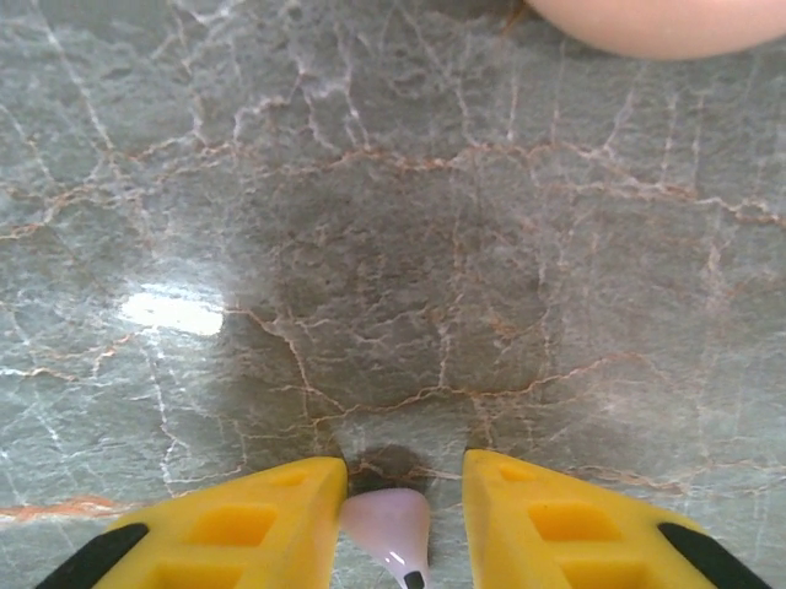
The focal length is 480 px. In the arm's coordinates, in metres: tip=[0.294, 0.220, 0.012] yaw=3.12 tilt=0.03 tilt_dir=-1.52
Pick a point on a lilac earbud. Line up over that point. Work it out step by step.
Lilac earbud: pixel (388, 520)
Spot straight below the gripper: (399, 470)
Offset right in the picture ≈ -0.003 m
Offset up in the picture ≈ -0.004 m
Picture right, in the arm's axes = (cos(yaw), sin(yaw)) = (cos(3.12), sin(3.12)) = (-1.000, 0.022)
Picture up, in the arm's axes = (-sin(yaw), cos(yaw)) = (-0.022, -1.000)
Move = offset right × picture right + offset up × picture up = -0.003 × (-1.000, 0.022) + (-0.004) × (-0.022, -1.000) = (0.003, 0.004) m
Goal = tip + move = (0.294, 0.220) + (0.003, 0.004) = (0.297, 0.224) m
Distance to move = √(0.003² + 0.004²) = 0.005 m
Lined up before the move (within 0.02 m)? 0.005 < 0.02, so yes
